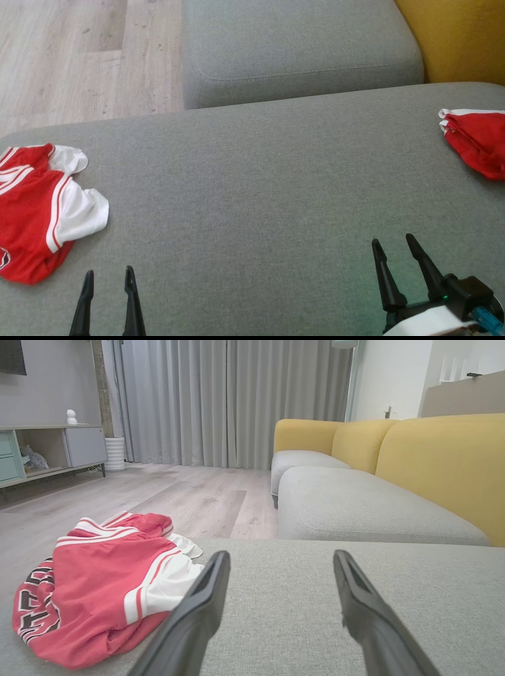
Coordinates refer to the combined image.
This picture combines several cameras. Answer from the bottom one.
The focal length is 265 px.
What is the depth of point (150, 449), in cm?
347.9
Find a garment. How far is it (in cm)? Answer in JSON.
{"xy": [96, 585], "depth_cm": 26.5}
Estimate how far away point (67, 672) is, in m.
0.210
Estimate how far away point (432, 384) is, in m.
1.682
